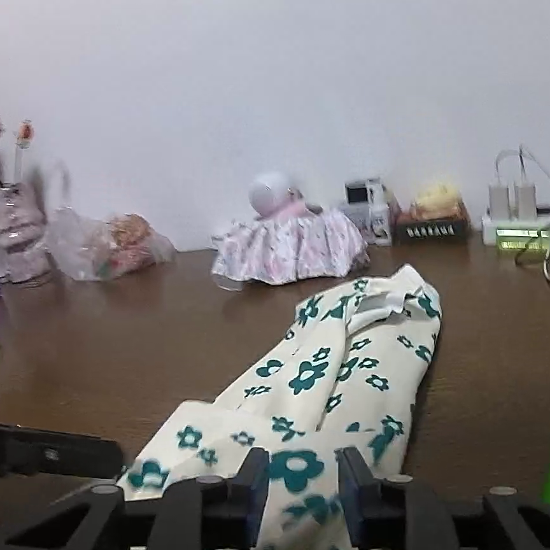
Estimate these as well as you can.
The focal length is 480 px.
Pretend the robot grabs the flower vase and brings it to the pink floral cloth at [320, 244]. Does the gripper carry it left or right in the frame?
[A] left [B] right
B
Depth check: is the garment at [341, 379] closer to or farther from the camera than the pink floral cloth at [320, 244] is? Choose closer or farther.
[A] farther [B] closer
B
which way does the flower vase need to move to get to the garment at [341, 379]? left or right?
[A] left [B] right
B
Which way, up or down in the image, would the garment at [341, 379] have to slide to end up at the pink floral cloth at [320, 244]?
[A] up [B] down
A
For the garment at [341, 379] to reach the flower vase, which depth direction relative to the camera is needed: farther or closer?
[A] farther [B] closer
A
Say whether the garment at [341, 379] appears up or down from the flower vase in the image.
[A] up [B] down
B
